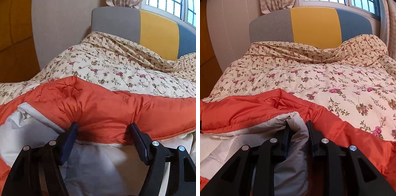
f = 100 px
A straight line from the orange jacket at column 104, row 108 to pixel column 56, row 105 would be 0.057m long.
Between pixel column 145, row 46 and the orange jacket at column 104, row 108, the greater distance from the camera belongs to pixel column 145, row 46.
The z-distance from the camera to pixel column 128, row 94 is 0.131m.
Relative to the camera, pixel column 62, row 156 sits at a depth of 0.062m.
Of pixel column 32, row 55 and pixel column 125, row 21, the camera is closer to pixel column 125, row 21.
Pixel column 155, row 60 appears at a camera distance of 0.571m.
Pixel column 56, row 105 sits 0.111m from the camera.
